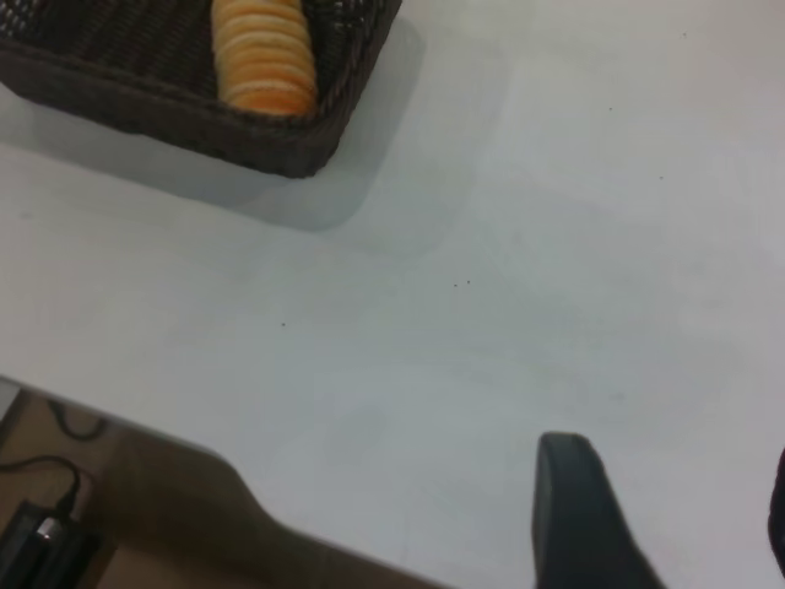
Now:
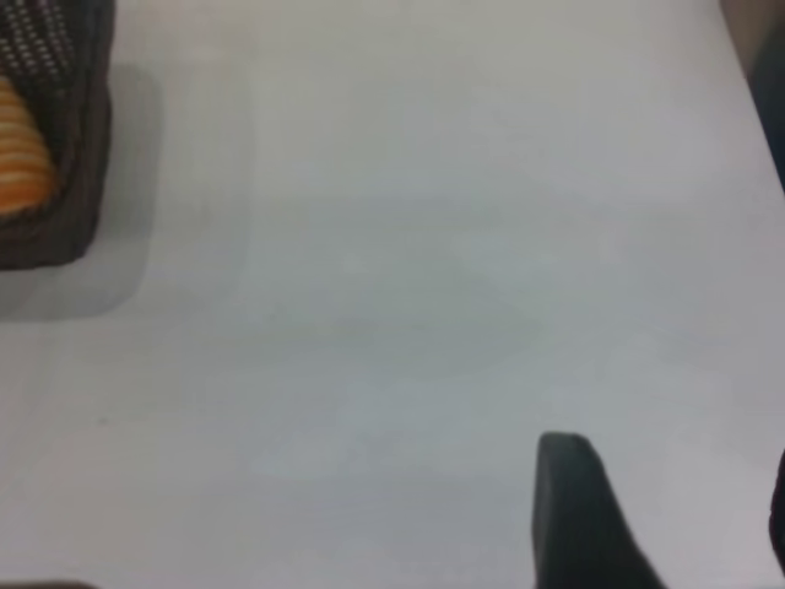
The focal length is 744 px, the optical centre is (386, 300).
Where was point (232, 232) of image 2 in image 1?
[448, 196]
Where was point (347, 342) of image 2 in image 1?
[523, 333]
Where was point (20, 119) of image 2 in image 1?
[301, 38]
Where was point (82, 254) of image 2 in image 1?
[313, 175]
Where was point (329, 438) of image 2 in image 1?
[478, 415]
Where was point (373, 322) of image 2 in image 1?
[554, 322]
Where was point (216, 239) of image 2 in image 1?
[432, 199]
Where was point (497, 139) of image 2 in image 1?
[738, 187]
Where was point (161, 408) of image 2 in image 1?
[337, 332]
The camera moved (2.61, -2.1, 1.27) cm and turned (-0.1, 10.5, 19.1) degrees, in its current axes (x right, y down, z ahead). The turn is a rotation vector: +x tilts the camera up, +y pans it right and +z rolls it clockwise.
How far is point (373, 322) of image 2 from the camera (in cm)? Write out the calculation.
Same point in image 1: (554, 322)
Lens distortion: small
With the camera's turn undone = (554, 322) rotated by (0.1, -10.5, -19.1) degrees = (415, 288)
Disparity in x = 415 - 373 = 42 px
Pixels from centre = 415 - 386 = 29 px
Depth = (focal length * move right - pixels from centre * move ahead) / disparity = (744 * 2.61 - 29 * 1.27) / 42 = (1941.84 - 36.83) / 42 = 1905.01 / 42 = 45.4 cm
